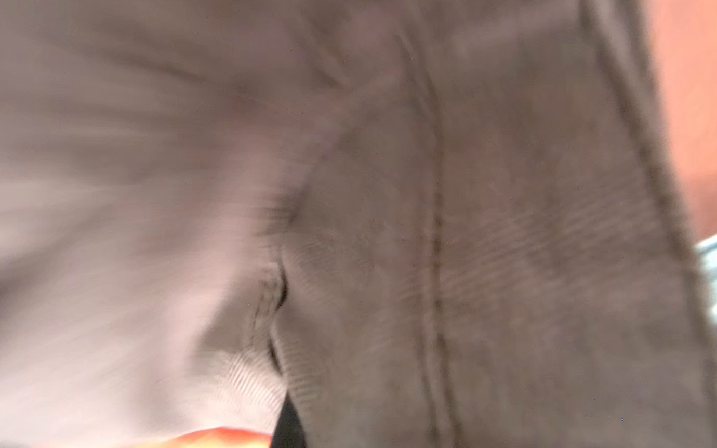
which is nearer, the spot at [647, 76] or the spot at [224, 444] The nearer one is the spot at [647, 76].
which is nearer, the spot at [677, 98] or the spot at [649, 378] The nearer one is the spot at [649, 378].
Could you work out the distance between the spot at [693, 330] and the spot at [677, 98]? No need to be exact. Around 6 cm.
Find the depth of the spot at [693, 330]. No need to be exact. 9 cm from the camera.
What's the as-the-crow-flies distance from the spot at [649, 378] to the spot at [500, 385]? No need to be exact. The distance is about 3 cm.
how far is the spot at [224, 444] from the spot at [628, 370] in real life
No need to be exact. Looks like 17 cm.
